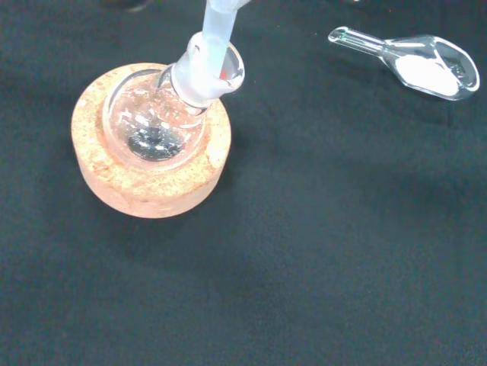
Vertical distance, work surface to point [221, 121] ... 2.9 centimetres.
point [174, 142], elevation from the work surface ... 3.6 centimetres.
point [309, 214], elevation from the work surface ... 0.0 centimetres.
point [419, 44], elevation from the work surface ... 2.0 centimetres.
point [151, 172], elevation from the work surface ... 2.8 centimetres.
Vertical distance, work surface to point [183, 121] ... 5.0 centimetres.
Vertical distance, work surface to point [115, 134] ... 3.2 centimetres.
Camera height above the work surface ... 23.5 centimetres.
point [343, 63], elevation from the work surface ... 0.0 centimetres.
